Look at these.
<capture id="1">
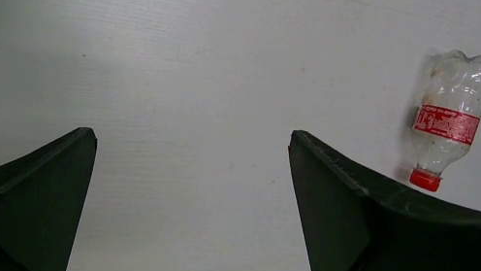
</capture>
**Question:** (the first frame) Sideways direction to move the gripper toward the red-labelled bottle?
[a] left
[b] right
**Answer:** b

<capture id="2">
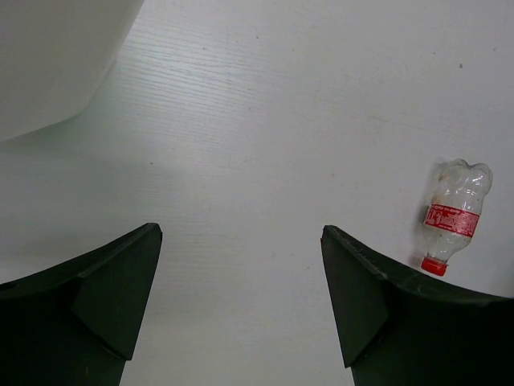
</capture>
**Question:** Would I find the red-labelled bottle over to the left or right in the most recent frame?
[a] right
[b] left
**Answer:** a

